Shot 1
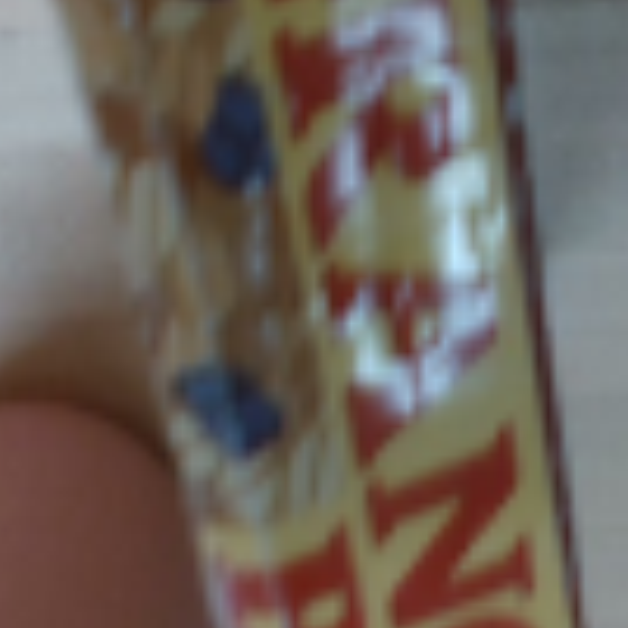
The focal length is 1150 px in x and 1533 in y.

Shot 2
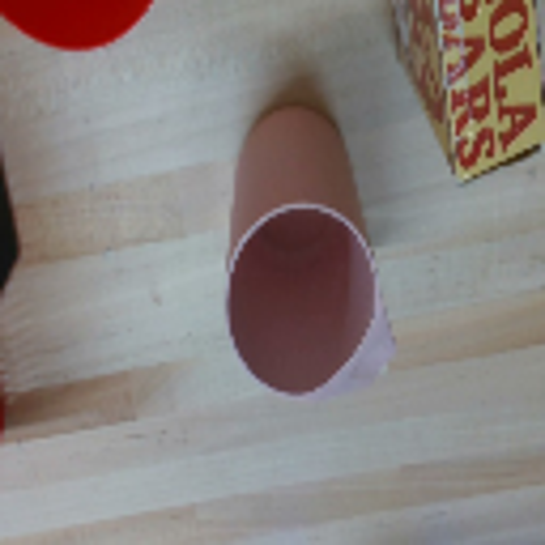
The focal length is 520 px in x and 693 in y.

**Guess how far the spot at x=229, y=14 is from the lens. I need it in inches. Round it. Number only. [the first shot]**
3

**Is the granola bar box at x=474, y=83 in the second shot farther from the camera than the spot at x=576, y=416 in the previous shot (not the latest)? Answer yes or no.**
no

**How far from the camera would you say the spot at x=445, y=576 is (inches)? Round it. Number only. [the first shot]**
4

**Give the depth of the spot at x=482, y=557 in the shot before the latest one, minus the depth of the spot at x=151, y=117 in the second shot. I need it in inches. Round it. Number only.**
-8

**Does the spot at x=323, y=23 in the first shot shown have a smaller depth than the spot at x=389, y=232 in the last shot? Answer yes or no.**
yes

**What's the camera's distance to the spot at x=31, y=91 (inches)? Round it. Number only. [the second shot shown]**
12

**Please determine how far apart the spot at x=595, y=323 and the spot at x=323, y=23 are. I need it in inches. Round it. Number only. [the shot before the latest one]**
6

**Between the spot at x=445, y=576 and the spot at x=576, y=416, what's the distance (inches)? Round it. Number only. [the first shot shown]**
5

